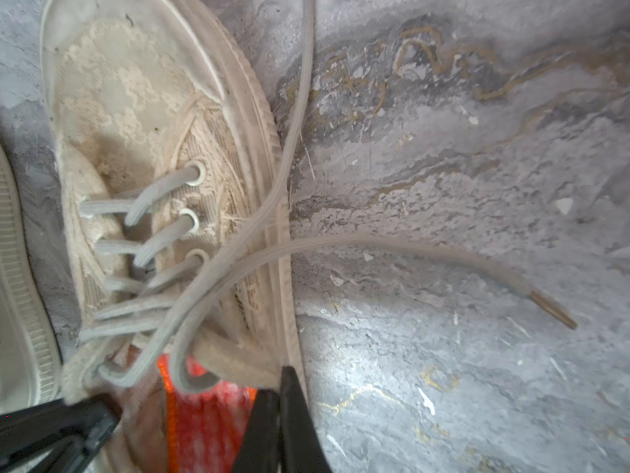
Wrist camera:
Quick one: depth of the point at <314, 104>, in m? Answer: 0.134
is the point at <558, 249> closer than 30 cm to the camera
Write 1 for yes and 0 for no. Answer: 1
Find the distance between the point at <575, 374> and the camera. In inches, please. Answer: 5.0
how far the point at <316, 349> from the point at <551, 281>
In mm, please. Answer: 108
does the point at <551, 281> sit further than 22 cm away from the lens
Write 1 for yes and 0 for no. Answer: 0
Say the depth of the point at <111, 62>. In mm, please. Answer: 101
